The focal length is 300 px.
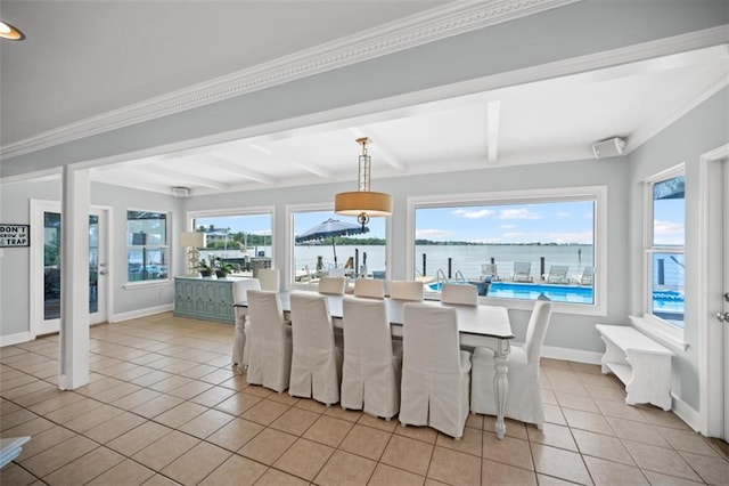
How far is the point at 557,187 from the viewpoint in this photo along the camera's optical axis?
12.7ft

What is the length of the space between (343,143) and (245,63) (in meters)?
1.72

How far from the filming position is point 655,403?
8.75 ft

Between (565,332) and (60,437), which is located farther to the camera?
(565,332)

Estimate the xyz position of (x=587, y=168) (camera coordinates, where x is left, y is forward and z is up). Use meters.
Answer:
(-2.77, 3.75, 0.93)

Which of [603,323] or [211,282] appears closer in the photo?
[603,323]

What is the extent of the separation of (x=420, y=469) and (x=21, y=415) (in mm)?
3321

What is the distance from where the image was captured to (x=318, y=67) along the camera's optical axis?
1.92 meters

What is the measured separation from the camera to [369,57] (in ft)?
5.87

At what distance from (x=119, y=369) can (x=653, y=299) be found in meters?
6.01

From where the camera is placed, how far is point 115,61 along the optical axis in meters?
1.99

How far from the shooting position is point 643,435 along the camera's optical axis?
2.31 metres

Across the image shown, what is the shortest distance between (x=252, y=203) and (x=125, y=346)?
307 cm

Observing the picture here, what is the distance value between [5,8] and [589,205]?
17.6 ft

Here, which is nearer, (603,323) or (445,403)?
(445,403)

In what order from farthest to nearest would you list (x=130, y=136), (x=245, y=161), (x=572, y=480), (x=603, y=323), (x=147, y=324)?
1. (x=147, y=324)
2. (x=245, y=161)
3. (x=603, y=323)
4. (x=130, y=136)
5. (x=572, y=480)

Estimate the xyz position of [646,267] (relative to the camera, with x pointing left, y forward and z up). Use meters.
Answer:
(-3.09, 3.30, -0.27)

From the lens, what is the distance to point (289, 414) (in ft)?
8.49

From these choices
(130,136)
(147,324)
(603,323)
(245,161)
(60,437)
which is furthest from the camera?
(147,324)

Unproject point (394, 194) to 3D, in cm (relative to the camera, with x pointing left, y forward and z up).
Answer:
(-48, 483, 78)

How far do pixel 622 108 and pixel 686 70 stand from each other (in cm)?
64

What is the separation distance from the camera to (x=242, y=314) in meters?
3.44

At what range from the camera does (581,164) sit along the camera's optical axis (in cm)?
378
